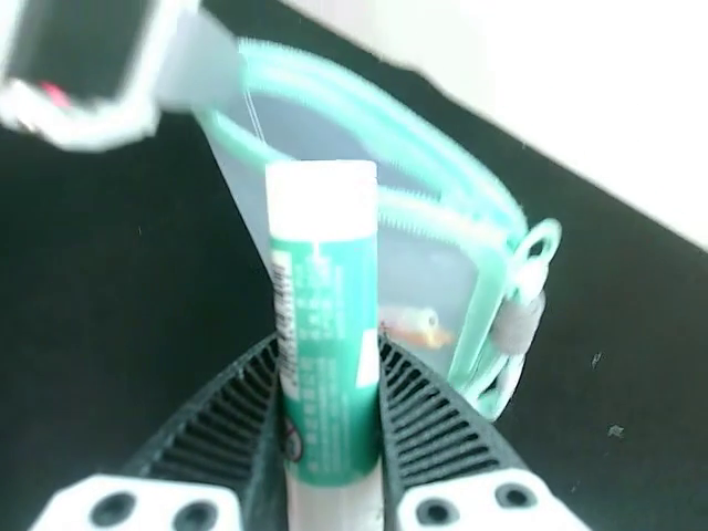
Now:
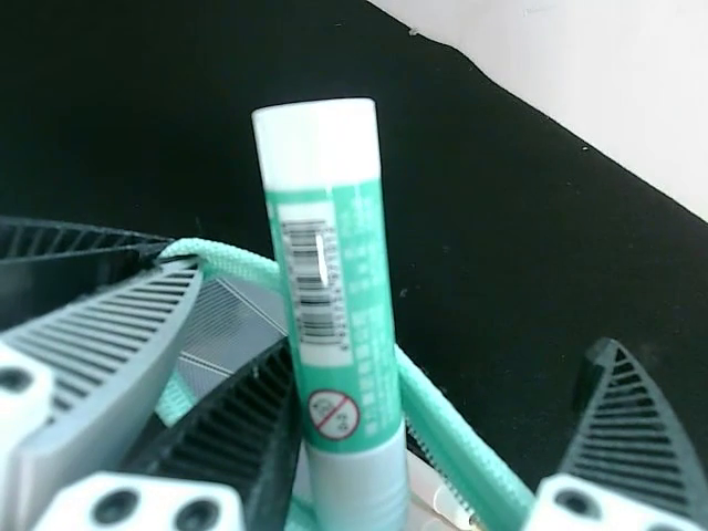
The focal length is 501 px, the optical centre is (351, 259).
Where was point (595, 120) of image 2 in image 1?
[526, 120]
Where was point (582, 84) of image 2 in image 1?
[514, 90]
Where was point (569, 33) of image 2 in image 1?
[501, 48]
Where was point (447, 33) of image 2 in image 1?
[408, 56]
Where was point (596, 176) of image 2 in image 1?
[531, 171]
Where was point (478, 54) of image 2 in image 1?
[433, 72]
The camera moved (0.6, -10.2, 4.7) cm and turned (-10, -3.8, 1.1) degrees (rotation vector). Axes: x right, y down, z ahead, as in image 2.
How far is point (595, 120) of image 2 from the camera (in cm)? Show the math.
Match in image 1: (526, 120)
Lens distortion: small
With the camera's turn undone = (526, 120) rotated by (10, 3.8, -1.1) degrees = (574, 10)
Shift in y = 10 − 120 = -110 px
Pixels from centre = 10 − 259 = -249 px
Depth = (focal length × move down − pixels from centre × move ahead) / shift = (501 × (-10.2) − (-249) × 4.7) / (-110) = (-5110.2 − (-1170.3)) / (-110) = -3939.9 / (-110) = 35.8 cm
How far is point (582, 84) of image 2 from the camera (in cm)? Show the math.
Match in image 1: (514, 90)
Lens distortion: small
With the camera's turn undone = (514, 90) rotated by (10, 3.8, -1.1) degrees = (562, -25)
Shift in y = -25 − 84 = -109 px
Pixels from centre = -25 − 259 = -284 px
Depth = (focal length × move down − pixels from centre × move ahead) / shift = (501 × (-10.2) − (-284) × 4.7) / (-109) = (-5110.2 − (-1334.8)) / (-109) = -3775.4 / (-109) = 34.6 cm
